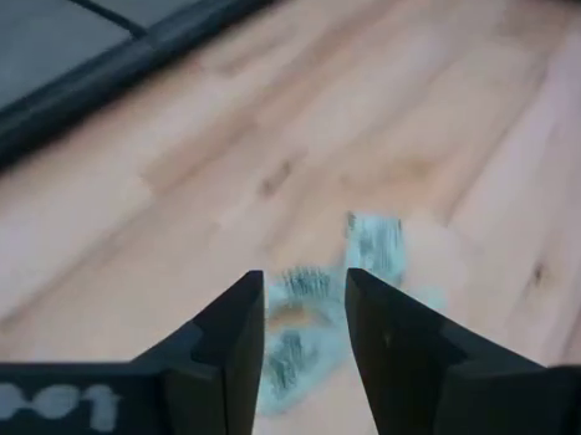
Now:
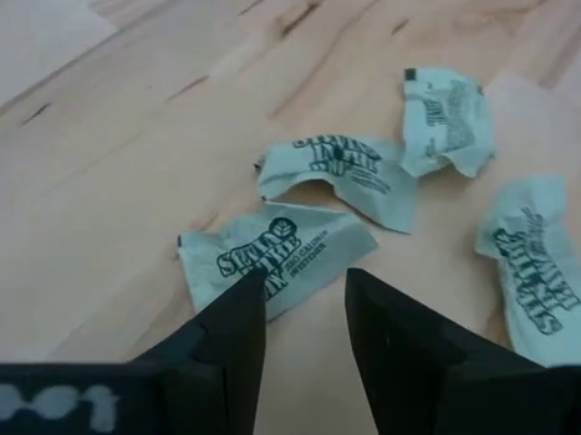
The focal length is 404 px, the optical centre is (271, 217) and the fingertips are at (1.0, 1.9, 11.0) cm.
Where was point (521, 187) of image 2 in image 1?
[423, 294]
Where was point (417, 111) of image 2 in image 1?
[354, 245]
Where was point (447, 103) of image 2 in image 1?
[375, 239]
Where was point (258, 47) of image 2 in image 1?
[250, 204]
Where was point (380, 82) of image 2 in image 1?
[331, 224]
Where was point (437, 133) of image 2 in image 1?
[367, 260]
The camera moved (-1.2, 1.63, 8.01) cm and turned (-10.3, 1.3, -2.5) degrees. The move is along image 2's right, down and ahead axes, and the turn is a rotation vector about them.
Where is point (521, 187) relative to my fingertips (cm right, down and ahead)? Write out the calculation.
In image 1: (423, 294)
Lens distortion: small
Corrected for the turn = (423, 294) rotated by (10.3, -1.3, 2.5) degrees = (408, 226)
Disparity in x = 408 − 521 = -113 px
Pixels from centre = 408 − 271 = 137 px
Depth = (focal length × move right − pixels from centre × move ahead) / disparity = (404 × (-1.2) − 137 × 8.01) / (-113) = (-484.8 − 1097.37) / (-113) = -1582.17 / (-113) = 14.0 cm
Right of the camera = (x − centre x) × depth / focal length = (521 − 271) × 14.0 / 404 = 8.7 cm
Down from the camera = (y − centre y) × depth / focal length = (187 − 217) × 14.0 / 404 = -1.0 cm
From the fingertips = (right, down, depth) − fingertips = (8.7, -1.0, 14.0) − (1.0, 1.9, 11.0) = (7.7, -2.9, 3.0) cm
Would the fingertips close on that exact spot? no
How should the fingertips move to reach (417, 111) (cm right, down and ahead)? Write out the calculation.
In image 1: (354, 245)
Lens distortion: small
Corrected for the turn = (354, 245) rotated by (10.3, -1.3, 2.5) degrees = (345, 176)
Disparity in x = 345 − 417 = -72 px
Pixels from centre = 345 − 271 = 74 px
Depth = (focal length × move right − pixels from centre × move ahead) / disparity = (404 × (-1.2) − 74 × 8.01) / (-72) = (-484.8 − 592.74) / (-72) = -1077.54 / (-72) = 15.0 cm
Right of the camera = (x − centre x) × depth / focal length = (417 − 271) × 15.0 / 404 = 5.4 cm
Down from the camera = (y − centre y) × depth / focal length = (111 − 217) × 15.0 / 404 = -3.9 cm
From the fingertips = (right, down, depth) − fingertips = (5.4, -3.9, 15.0) − (1.0, 1.9, 11.0) = (4.4, -5.8, 4.0) cm
Would the fingertips close on that exact spot? no
